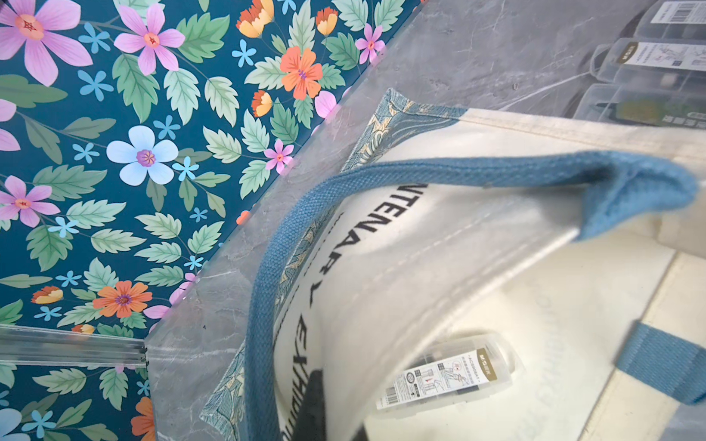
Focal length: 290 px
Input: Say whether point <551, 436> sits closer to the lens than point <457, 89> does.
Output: yes
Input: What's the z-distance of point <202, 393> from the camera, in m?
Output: Point <202, 393> sits about 0.429 meters away.
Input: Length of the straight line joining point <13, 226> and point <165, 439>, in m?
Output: About 0.362 meters.
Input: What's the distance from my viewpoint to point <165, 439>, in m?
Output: About 0.430 meters from the camera.
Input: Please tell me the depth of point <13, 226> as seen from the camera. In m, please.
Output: Looks like 0.360 meters.
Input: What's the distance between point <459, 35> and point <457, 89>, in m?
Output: ~0.098 meters
